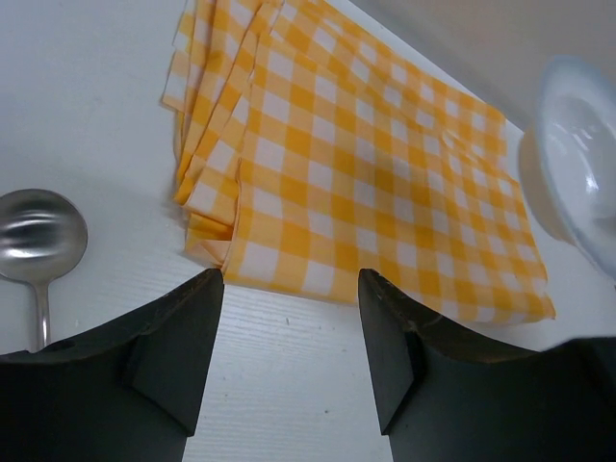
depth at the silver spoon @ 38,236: 197 millimetres.
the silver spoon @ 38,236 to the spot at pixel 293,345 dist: 176 millimetres.
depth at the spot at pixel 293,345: 283 millimetres.
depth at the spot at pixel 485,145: 539 millimetres.
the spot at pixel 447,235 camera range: 414 millimetres.
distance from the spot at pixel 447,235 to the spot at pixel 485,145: 206 millimetres.
